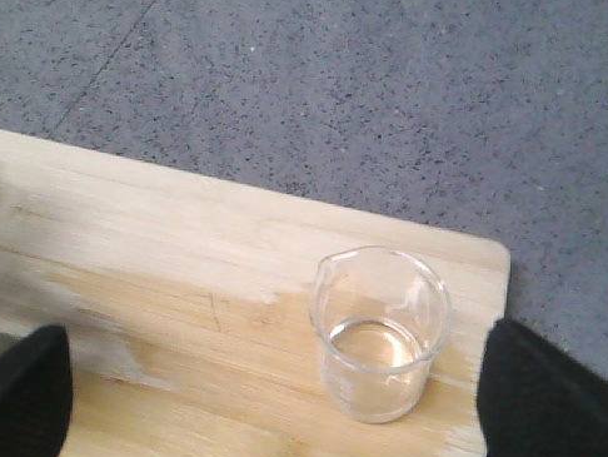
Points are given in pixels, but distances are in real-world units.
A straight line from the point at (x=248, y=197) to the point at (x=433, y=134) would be 12.2 cm long.
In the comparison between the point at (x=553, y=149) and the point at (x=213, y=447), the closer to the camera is the point at (x=213, y=447).
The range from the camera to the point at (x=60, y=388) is 10.8 cm.
